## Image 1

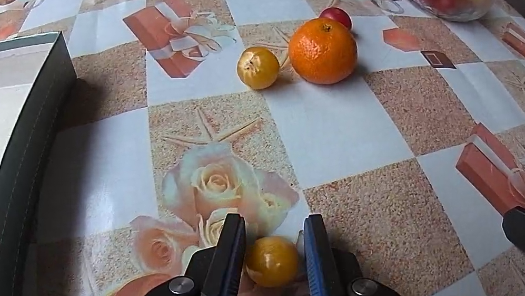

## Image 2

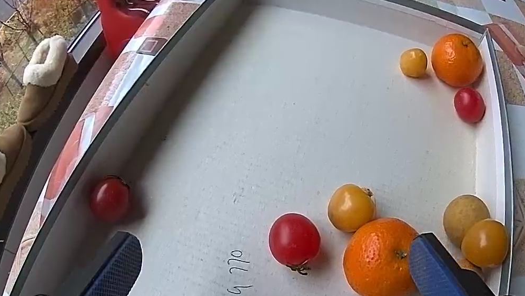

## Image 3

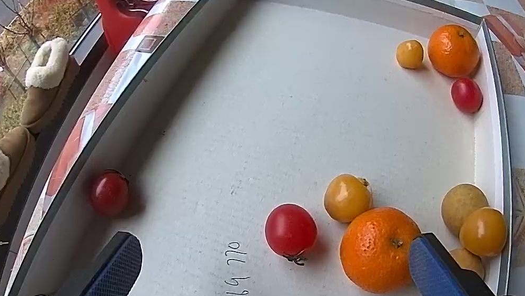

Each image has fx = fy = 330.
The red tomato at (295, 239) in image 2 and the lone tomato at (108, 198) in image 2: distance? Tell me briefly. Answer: Around 9 cm, point to point.
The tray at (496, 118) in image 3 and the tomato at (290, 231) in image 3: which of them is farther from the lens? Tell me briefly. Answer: The tray sits farther back.
